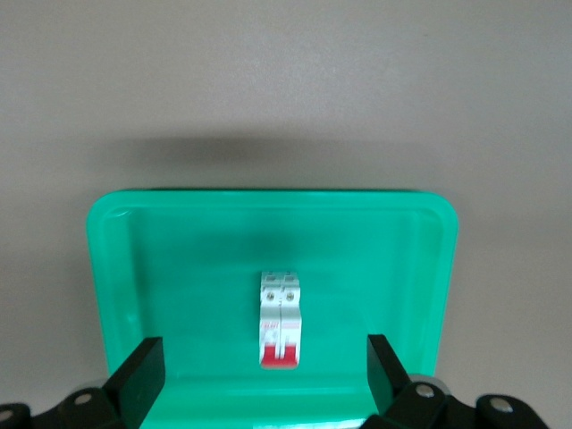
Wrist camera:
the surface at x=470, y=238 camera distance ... 34.9 cm
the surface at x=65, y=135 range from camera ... 30.1 cm
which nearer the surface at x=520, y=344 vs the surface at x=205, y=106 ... the surface at x=205, y=106
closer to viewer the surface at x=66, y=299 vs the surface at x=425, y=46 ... the surface at x=425, y=46
